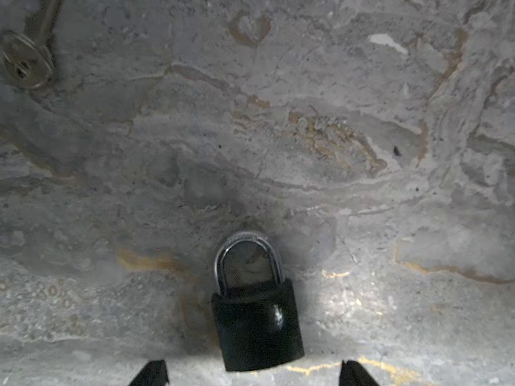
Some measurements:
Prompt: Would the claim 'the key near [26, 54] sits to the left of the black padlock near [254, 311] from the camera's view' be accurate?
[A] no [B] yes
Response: B

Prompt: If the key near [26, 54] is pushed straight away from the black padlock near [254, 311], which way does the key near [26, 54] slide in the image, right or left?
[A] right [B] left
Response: B

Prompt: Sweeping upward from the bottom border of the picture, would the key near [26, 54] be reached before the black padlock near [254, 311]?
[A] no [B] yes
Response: A

